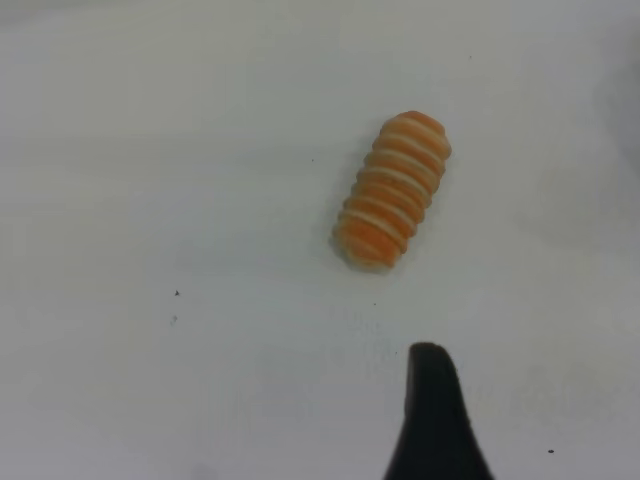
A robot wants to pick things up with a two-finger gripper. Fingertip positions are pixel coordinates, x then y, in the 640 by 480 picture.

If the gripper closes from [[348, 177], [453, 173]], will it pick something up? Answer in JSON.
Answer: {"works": true}

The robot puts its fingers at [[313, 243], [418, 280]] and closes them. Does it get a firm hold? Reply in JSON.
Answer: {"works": false, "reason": "slips"}

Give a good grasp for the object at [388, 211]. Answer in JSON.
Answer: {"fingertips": [[346, 172], [441, 210]]}

